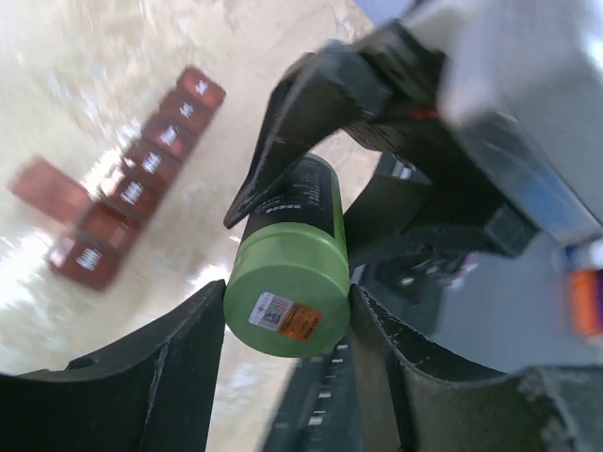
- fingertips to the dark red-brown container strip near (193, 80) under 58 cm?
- yes
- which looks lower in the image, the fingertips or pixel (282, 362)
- pixel (282, 362)
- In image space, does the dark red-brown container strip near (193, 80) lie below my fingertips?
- no
